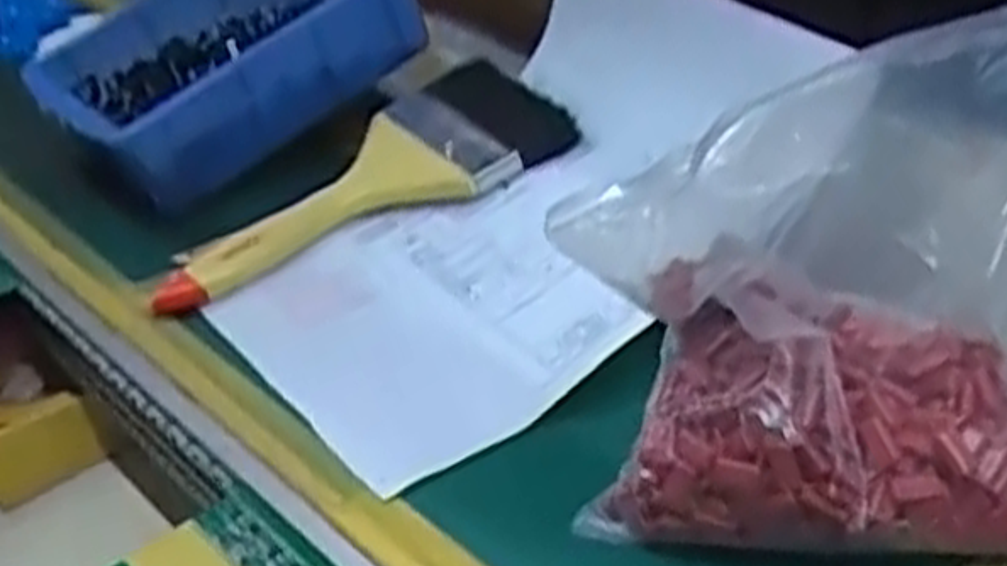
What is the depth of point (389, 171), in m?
0.603
